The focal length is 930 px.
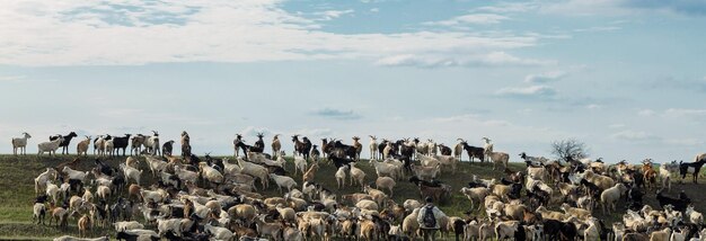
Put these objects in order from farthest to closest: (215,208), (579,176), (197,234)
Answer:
(579,176) → (215,208) → (197,234)

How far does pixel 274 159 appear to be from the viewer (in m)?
47.4

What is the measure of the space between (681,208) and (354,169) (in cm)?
1452

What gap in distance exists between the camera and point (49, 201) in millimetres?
38625

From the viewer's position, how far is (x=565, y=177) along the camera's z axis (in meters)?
43.3

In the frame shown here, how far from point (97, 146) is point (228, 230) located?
61.3ft

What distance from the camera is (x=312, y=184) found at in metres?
40.5

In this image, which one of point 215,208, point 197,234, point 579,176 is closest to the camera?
point 197,234

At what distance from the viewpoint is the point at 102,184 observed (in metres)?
39.7

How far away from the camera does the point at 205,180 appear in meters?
42.8

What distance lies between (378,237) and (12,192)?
18902 mm

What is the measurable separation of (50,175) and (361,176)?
1387 centimetres

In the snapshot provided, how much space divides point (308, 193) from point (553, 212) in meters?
10.5

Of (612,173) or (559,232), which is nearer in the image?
(559,232)

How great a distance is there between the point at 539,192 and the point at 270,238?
13716 millimetres

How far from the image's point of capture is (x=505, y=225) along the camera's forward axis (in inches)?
1241

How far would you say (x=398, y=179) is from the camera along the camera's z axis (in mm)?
44250

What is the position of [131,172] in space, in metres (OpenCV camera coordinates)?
(-9.95, 2.36, 41.62)

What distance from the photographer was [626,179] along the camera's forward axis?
1704 inches

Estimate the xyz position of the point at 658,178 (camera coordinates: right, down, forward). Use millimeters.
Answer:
(15225, 2899, 46250)

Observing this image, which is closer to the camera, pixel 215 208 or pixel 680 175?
pixel 215 208

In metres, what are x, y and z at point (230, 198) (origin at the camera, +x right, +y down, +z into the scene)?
(-4.79, 3.07, 36.31)
